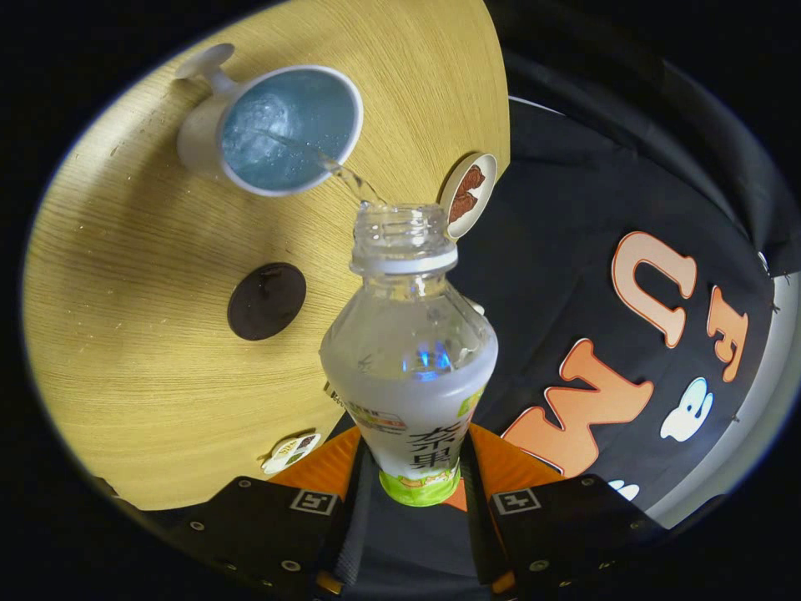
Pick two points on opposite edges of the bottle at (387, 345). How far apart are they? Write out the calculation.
Physical span ≈ 5.4 cm
Edges: (329, 329), (491, 374)
Apparent span = √((491 - 329)² + (374 - 329)²) = 168 px
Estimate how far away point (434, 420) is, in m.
0.080
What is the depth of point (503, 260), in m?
0.642
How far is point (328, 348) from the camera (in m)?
0.085
